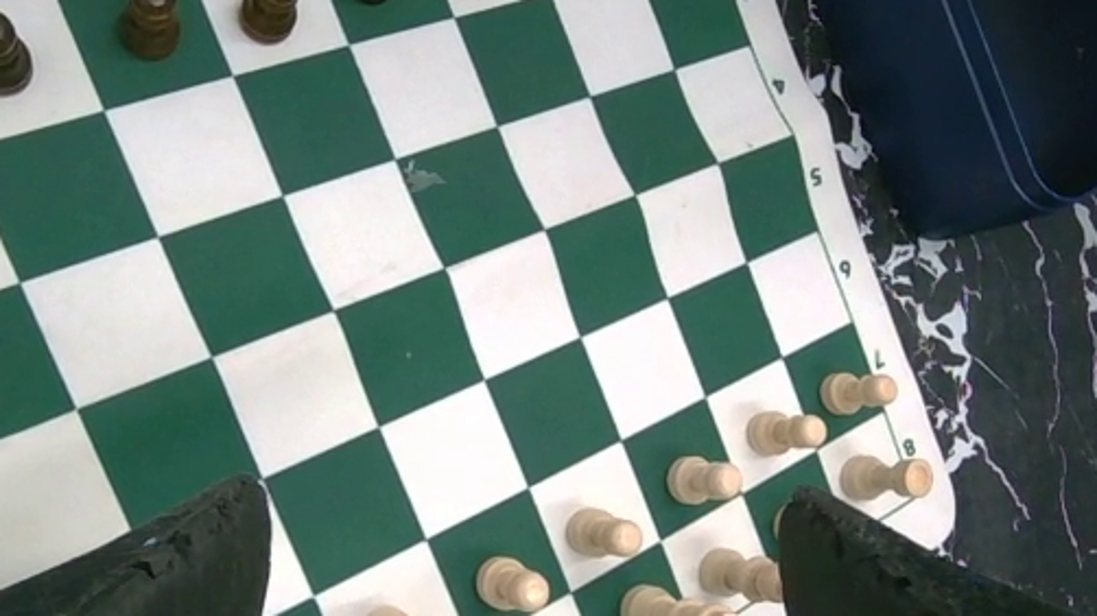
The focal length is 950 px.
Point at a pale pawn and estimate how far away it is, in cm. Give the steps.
Position in the image: (870, 479)
Endpoints: (840, 477), (934, 477)
Span in the image = 934 - 840 = 94 px
Real span ≈ 3.3 cm
Depth = focal length · real span / span in the image = 950 · 3.3 / 94 = 33.4 cm
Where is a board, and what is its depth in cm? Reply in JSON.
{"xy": [420, 261], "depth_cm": 29.1}
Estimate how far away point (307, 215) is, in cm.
27.7
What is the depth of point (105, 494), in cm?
25.1
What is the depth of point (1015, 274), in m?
0.401
